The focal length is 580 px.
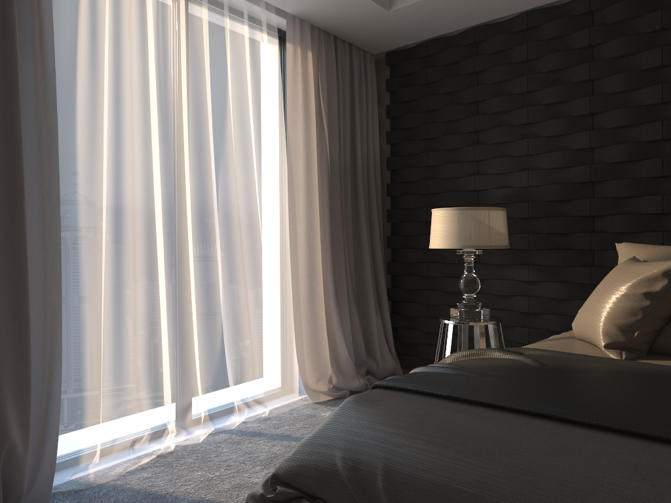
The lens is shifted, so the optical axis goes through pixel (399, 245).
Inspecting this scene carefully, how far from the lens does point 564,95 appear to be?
3.46 metres

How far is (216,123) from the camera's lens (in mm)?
3227

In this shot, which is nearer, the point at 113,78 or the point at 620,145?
the point at 113,78

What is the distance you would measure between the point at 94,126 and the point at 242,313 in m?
1.28

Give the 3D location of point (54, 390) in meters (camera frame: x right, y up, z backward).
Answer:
(-1.41, -0.59, -2.35)

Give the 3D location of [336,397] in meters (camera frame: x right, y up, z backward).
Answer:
(-0.42, -1.01, -3.83)

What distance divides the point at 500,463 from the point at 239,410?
237 centimetres

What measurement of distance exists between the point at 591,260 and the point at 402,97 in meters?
1.86

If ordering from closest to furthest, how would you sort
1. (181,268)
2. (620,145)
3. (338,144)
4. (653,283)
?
(653,283), (181,268), (620,145), (338,144)

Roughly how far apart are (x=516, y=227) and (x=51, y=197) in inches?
101

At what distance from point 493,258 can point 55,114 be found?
2.56 metres

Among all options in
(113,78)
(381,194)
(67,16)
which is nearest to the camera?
(67,16)

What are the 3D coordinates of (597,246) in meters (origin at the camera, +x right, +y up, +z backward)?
(1.15, 0.00, -3.34)

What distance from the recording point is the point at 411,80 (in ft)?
14.0

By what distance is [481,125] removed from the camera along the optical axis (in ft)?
12.6

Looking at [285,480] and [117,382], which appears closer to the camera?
[285,480]

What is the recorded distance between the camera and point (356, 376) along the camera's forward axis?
3.92m

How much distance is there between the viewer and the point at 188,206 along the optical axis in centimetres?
297

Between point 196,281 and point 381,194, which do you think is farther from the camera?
point 381,194

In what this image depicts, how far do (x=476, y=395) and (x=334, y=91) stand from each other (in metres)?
2.87

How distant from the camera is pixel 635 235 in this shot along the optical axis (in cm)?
323

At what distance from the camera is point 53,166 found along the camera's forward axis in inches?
93.9

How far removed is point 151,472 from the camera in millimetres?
2639
